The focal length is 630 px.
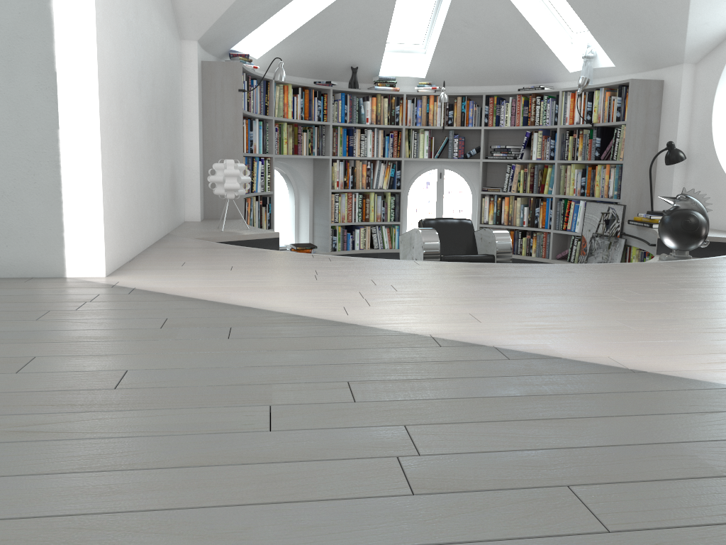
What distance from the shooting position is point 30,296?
235cm

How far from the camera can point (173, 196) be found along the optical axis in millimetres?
4675

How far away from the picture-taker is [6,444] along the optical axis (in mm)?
1135

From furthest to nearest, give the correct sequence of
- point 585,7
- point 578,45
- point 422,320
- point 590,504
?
point 578,45 > point 585,7 > point 422,320 > point 590,504

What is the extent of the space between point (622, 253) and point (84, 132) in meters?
4.99

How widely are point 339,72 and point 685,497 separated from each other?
22.5 ft

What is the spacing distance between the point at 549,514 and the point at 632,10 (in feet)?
18.3

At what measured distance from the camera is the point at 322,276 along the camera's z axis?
9.43 feet

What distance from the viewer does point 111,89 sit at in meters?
2.87

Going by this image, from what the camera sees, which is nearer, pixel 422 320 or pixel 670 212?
pixel 422 320

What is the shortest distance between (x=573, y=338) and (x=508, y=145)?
225 inches

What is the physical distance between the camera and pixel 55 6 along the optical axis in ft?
8.44

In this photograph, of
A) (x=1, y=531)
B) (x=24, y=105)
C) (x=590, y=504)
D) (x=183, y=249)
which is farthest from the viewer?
(x=183, y=249)

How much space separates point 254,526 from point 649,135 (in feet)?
20.2

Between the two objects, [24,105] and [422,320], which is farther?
[24,105]

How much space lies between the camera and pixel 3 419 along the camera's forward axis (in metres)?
1.25

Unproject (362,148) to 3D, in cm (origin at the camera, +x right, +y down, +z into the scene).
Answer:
(0, -125, 746)

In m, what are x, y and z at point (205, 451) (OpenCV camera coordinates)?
(-0.28, 0.35, 1.12)

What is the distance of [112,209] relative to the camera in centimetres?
288

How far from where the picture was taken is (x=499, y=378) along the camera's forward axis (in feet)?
5.05

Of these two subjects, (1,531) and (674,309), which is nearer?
(1,531)

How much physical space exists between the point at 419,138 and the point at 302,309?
5698 millimetres

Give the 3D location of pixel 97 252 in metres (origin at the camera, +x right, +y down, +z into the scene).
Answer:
(-1.16, -0.01, 2.73)
